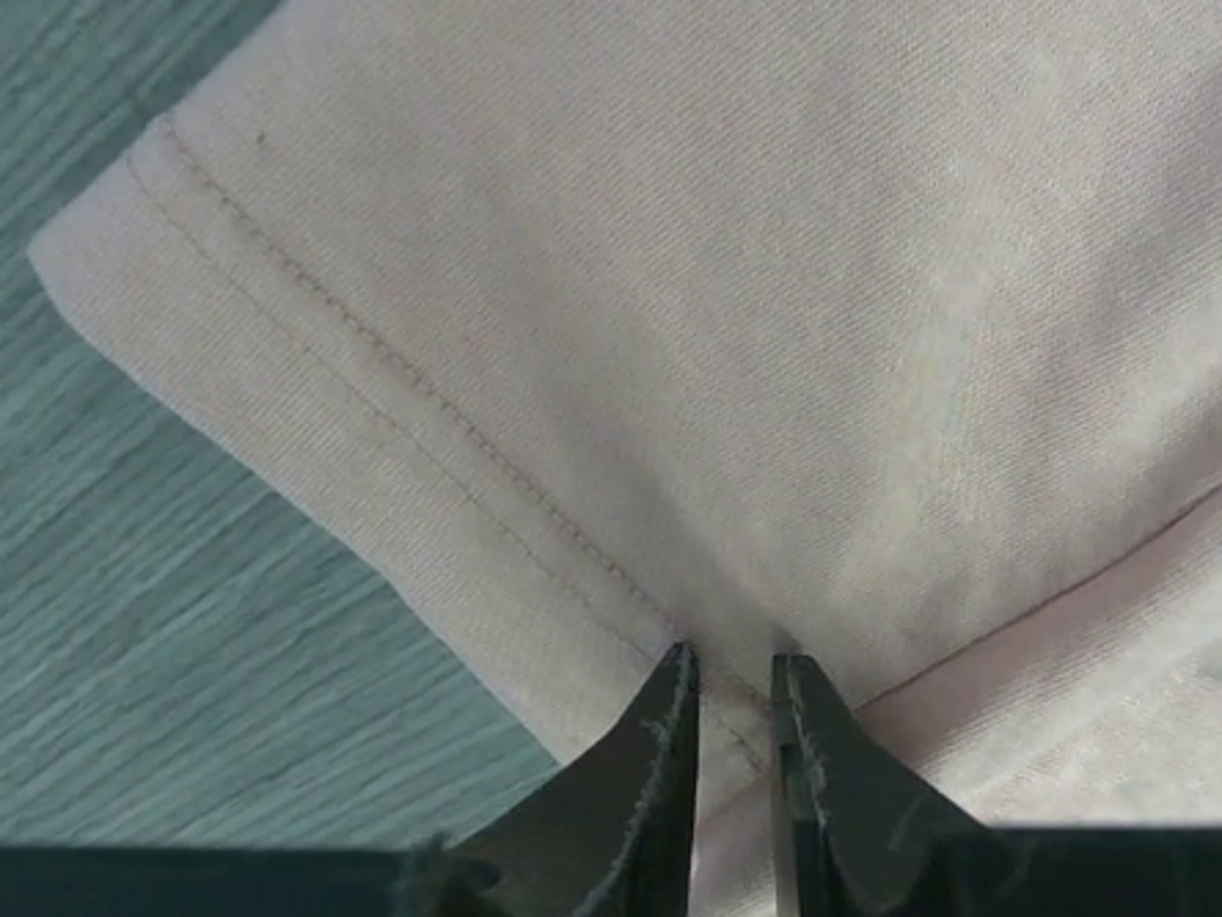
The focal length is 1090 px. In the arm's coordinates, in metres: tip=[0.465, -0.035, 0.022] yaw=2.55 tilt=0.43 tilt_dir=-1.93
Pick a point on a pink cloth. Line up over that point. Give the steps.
Pink cloth: at (1066, 301)
Spot straight below the gripper: (744, 651)
Error right in the image ≈ 0.038 m
Error up in the image ≈ 0.052 m
Image right, in the arm's axes = (cos(yaw), sin(yaw)) = (cos(2.55), sin(2.55)) = (-0.830, 0.558)
Image up, in the arm's axes = (-sin(yaw), cos(yaw)) = (-0.558, -0.830)
Move = error right × image right + error up × image up = 0.038 × (-0.830, 0.558) + 0.052 × (-0.558, -0.830) = (-0.061, -0.022) m
Goal = tip + move = (0.465, -0.035) + (-0.061, -0.022) = (0.404, -0.057) m
Distance to move = √((-0.061)² + (-0.022)²) = 0.065 m
Already lined up (within 0.02 m)? 0.065 ≥ 0.02, so no
